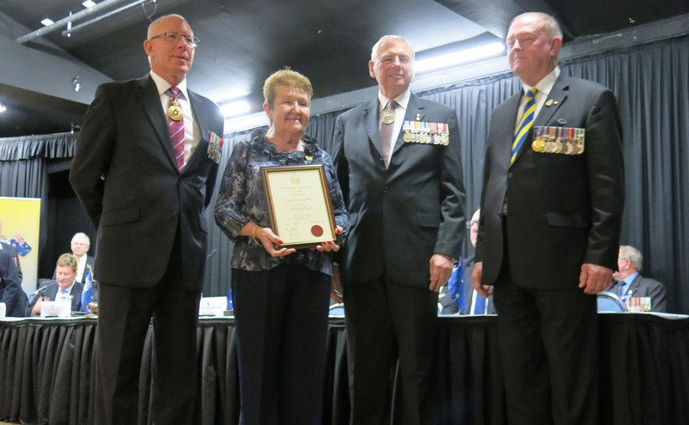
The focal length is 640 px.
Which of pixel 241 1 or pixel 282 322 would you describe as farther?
pixel 241 1

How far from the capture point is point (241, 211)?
87.4 inches

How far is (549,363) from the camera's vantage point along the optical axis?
1.94 metres

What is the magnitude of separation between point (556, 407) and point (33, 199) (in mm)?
8450

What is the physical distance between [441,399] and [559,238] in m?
0.79

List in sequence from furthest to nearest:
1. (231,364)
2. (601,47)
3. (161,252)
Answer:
1. (601,47)
2. (231,364)
3. (161,252)

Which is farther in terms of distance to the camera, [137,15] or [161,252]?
[137,15]

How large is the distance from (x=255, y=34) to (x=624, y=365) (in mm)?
5351

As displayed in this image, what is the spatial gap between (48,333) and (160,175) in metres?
2.16

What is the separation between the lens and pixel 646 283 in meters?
5.00

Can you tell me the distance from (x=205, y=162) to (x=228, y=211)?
22 centimetres

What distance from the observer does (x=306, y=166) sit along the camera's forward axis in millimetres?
2203

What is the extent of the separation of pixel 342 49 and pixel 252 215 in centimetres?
482

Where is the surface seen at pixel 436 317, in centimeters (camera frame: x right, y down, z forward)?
(32, 37, 225)

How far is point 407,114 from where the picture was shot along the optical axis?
7.76 ft

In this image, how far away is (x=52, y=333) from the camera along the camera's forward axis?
12.1 feet

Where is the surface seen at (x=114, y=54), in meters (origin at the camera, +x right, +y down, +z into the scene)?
(-2.71, -1.86, 7.50)

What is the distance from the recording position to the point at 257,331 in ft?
6.97

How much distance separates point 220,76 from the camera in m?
7.64

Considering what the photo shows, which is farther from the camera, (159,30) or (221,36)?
(221,36)

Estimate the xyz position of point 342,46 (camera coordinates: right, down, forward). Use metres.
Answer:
(-0.02, -1.73, 6.64)

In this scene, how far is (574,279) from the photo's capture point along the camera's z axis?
1935mm

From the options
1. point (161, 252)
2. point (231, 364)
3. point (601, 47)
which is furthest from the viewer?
point (601, 47)
